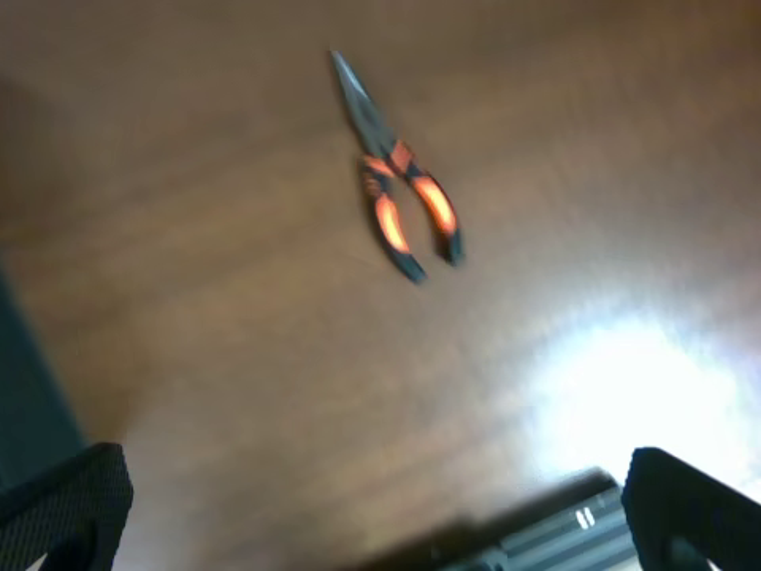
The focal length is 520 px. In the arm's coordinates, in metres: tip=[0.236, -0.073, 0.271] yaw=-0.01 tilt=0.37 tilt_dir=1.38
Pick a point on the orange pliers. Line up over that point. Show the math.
Orange pliers: at (389, 160)
Going straight down, the gripper lands at: (352, 305)
Error right in the image ≈ 0.026 m
Error up in the image ≈ 0.102 m
Image right, in the arm's axes = (cos(yaw), sin(yaw)) = (cos(-0.01), sin(-0.01)) = (1.000, -0.010)
Image up, in the arm's axes = (-sin(yaw), cos(yaw)) = (0.010, 1.000)
Move = error right × image right + error up × image up = 0.026 × (1.000, -0.010) + 0.102 × (0.010, 1.000) = (0.027, 0.102) m
Target = tip + move = (0.236, -0.073) + (0.027, 0.102) = (0.263, 0.029) m
Length of the move = √(0.027² + 0.102²) = 0.106 m
Already lined up (within 0.02 m)? 0.106 ≥ 0.02, so no
